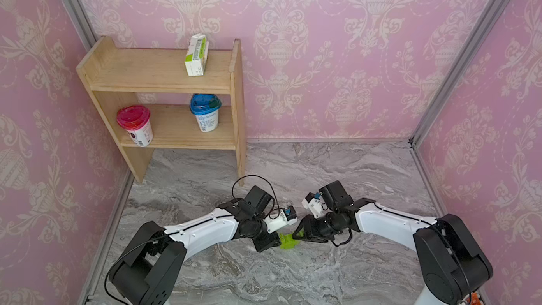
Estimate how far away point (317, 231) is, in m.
0.82
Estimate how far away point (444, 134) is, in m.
1.09
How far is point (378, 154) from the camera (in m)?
1.18
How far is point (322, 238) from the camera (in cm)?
82.6
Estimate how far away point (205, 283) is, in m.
0.86
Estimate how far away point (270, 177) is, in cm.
111.1
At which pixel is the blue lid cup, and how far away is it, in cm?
(206, 111), 88.1 cm
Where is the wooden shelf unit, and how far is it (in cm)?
(145, 110), 86.7 cm
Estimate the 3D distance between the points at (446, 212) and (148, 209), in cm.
108.1
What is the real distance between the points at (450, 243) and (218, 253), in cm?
63.6
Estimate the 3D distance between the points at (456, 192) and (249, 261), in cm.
76.3
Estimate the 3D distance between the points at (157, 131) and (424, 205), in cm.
96.7
